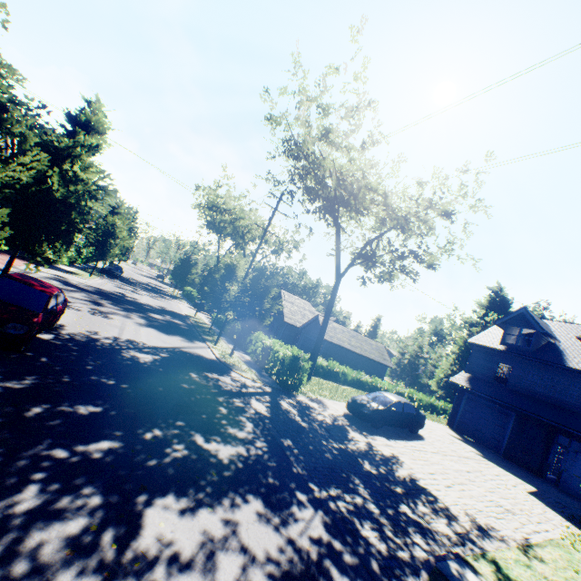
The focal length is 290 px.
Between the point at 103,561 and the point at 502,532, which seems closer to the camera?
the point at 103,561

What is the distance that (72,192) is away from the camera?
1144cm

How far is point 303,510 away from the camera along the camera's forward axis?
21.0ft

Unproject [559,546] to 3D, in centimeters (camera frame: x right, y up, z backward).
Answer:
(877, -835, -946)

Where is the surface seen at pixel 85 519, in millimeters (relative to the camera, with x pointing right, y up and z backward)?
(-2912, -3261, -4133)

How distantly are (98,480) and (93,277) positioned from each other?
29.4 m

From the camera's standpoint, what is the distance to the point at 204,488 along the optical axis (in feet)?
19.0

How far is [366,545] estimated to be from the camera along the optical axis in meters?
6.13

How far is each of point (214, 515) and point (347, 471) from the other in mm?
5406

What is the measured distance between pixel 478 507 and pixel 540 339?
16.3 metres

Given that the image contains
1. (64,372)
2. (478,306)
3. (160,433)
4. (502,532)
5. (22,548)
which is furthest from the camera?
(478,306)

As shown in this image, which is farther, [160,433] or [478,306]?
[478,306]

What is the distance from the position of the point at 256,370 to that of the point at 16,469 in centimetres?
1390

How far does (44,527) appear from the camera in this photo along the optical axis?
12.5 ft

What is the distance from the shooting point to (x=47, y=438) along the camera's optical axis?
211 inches

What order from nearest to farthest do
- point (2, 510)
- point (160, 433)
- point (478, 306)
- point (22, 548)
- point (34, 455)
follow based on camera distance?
point (22, 548), point (2, 510), point (34, 455), point (160, 433), point (478, 306)

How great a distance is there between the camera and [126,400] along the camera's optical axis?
312 inches

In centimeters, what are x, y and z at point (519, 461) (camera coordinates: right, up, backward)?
(1461, -1091, -1852)

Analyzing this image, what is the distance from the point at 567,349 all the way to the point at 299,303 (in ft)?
102

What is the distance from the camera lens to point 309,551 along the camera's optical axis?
5.30 m

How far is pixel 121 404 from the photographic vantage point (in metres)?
7.62

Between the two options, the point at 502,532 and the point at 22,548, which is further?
the point at 502,532

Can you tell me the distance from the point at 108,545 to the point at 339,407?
14337 mm
